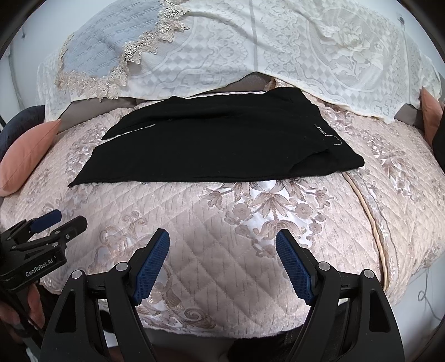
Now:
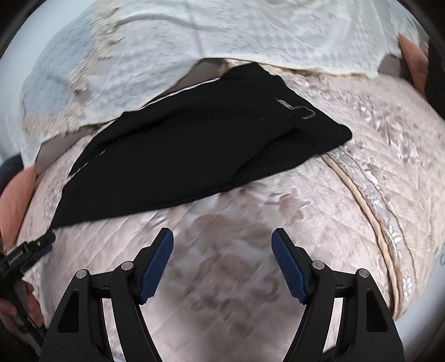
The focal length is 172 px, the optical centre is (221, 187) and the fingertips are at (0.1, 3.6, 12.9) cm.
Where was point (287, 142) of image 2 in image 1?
[319, 158]
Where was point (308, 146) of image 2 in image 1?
[334, 164]
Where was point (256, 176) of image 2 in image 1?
[300, 174]
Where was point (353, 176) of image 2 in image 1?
[361, 189]
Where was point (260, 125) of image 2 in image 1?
[304, 141]
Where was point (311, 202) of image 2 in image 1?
[334, 198]
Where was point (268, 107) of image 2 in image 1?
[309, 130]
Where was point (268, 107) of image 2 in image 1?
[308, 129]
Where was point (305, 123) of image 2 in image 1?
[334, 148]
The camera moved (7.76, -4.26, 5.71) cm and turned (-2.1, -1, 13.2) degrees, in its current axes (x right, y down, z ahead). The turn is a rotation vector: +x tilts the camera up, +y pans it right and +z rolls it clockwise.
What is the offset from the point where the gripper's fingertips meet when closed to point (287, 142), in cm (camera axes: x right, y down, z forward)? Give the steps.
Same point in image 1: (319, 158)
Lens distortion: too large to triangulate
Estimated depth ≈ 18.0 cm
Right of the camera ≈ 7.5 cm
Down from the camera ≈ -5.0 cm
Offset = (right, down, depth) − fingertips = (7.5, -5.0, 18.0) − (0.1, 3.6, 12.9) = (7.4, -8.6, 5.1) cm
Would the fingertips close on that exact spot? no
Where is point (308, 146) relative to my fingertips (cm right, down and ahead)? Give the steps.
Same point in image 1: (334, 164)
Lens distortion: too large to triangulate
Estimated depth ≈ 16.7 cm
Right of the camera ≈ 9.5 cm
Down from the camera ≈ -4.5 cm
Offset = (right, down, depth) − fingertips = (9.5, -4.5, 16.7) − (0.1, 3.6, 12.9) = (9.4, -8.1, 3.8) cm
Would the fingertips close on that exact spot? no
